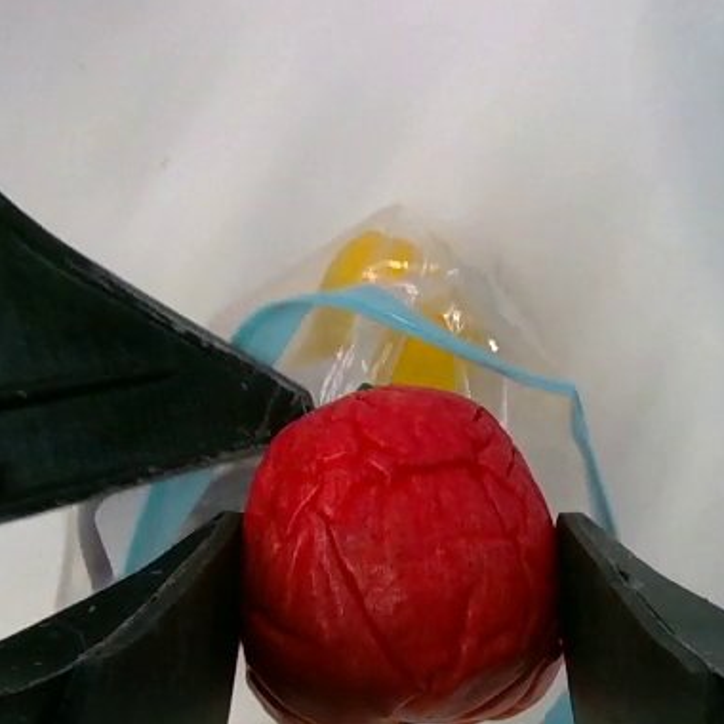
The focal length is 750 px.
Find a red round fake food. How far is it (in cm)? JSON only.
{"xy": [401, 555], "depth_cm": 11.7}
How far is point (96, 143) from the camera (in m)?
0.366
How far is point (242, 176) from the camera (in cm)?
34.0
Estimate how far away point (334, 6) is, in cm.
35.4
